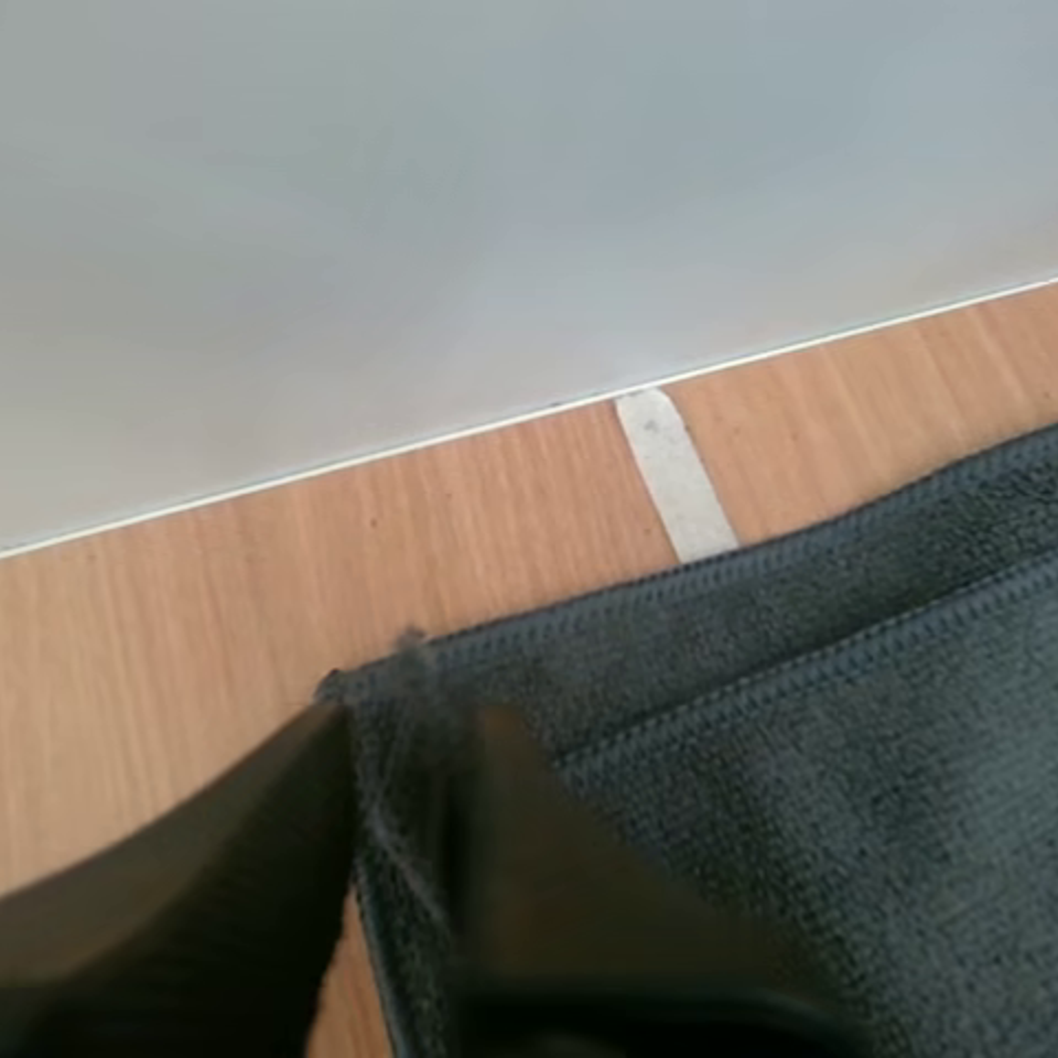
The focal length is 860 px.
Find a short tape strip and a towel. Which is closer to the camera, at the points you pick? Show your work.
Short tape strip: at (675, 474), depth ≈ 15.9 cm
Towel: at (926, 706), depth ≈ 13.7 cm
Depths: 13.7 < 15.9
Closer to the camera: towel
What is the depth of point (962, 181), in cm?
13.2
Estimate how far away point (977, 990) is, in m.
0.123
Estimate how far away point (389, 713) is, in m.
0.137
